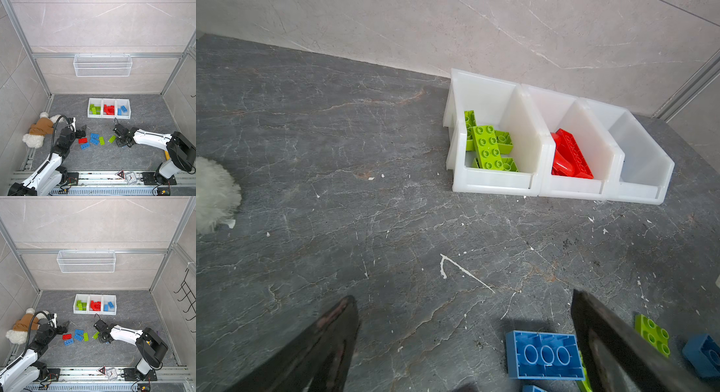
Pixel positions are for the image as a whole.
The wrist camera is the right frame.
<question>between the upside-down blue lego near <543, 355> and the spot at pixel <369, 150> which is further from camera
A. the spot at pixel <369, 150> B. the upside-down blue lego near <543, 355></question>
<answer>A</answer>
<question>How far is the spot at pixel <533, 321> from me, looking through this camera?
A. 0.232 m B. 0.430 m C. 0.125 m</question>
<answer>A</answer>
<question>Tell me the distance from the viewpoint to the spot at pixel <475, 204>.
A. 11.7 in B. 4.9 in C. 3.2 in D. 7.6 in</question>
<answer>A</answer>
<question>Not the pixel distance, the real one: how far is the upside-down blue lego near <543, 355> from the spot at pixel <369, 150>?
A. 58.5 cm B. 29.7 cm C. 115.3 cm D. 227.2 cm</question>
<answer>B</answer>
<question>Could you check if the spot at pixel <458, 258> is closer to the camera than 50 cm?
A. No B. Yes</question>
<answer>B</answer>
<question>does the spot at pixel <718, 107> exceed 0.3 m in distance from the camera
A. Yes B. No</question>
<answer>A</answer>
